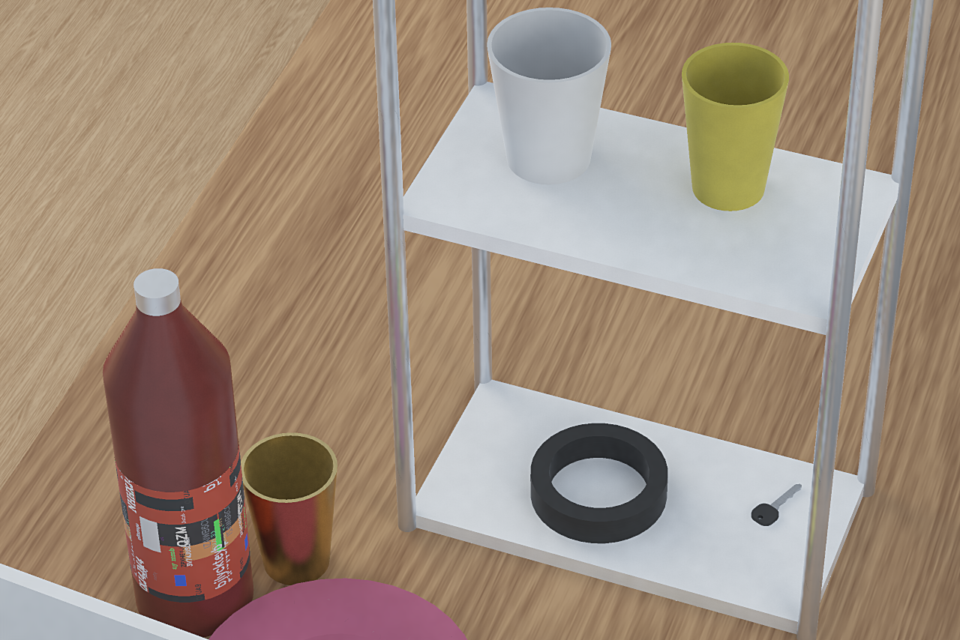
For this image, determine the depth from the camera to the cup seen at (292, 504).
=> About 2.00m
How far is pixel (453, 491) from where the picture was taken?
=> About 2.12m
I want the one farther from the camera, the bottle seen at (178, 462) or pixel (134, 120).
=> Pixel (134, 120)
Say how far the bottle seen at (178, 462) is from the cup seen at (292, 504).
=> About 0.12m
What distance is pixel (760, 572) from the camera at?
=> About 2.06m
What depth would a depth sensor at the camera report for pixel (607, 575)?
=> About 2.07m
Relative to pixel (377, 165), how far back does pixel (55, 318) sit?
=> About 1.02m
